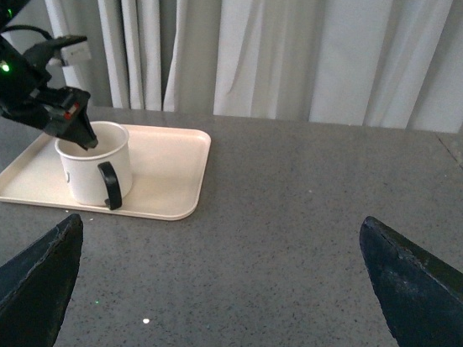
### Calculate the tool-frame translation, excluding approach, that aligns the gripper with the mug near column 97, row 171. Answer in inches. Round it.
Move 5 inches to the left and 6 inches down.

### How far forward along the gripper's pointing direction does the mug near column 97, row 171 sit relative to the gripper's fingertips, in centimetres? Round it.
Approx. 27 centimetres.

